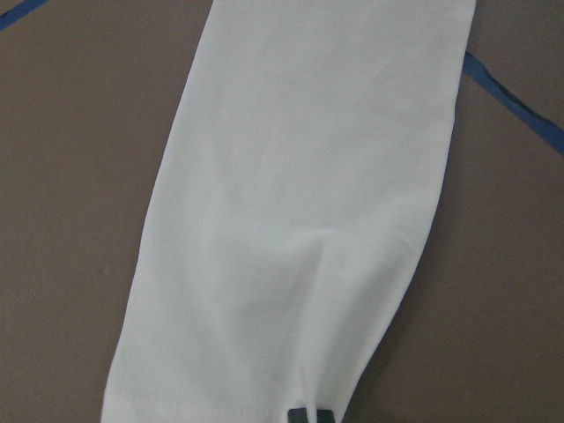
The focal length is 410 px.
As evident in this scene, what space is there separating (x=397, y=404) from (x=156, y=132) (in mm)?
165

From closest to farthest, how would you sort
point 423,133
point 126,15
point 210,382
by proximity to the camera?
point 210,382 < point 423,133 < point 126,15

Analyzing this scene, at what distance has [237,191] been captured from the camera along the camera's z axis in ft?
0.63

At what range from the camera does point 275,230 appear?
7.19 inches

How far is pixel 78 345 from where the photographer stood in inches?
7.01

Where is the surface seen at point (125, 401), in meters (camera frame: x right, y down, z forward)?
(-0.065, 0.078, 0.169)

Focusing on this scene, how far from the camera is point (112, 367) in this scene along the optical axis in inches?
6.85

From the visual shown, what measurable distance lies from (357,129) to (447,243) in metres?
0.07

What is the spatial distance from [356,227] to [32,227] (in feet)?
0.50

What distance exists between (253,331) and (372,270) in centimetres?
5.5

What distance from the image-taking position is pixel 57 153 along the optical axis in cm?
20.6

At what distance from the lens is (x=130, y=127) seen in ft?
0.68

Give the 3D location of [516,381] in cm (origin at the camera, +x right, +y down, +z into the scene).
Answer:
(9.4, 6.7, 16.3)

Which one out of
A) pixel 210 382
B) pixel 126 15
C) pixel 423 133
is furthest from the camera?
pixel 126 15

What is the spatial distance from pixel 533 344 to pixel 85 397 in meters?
0.19

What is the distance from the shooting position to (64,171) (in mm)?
203

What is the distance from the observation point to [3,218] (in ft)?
0.65

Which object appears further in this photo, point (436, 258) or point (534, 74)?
point (534, 74)

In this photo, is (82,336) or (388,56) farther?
(388,56)

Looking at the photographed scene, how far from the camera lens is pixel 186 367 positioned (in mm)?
170

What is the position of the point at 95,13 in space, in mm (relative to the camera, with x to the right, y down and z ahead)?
(-106, -113, 231)

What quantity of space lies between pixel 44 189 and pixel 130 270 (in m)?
0.06

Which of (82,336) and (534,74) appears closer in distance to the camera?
(82,336)
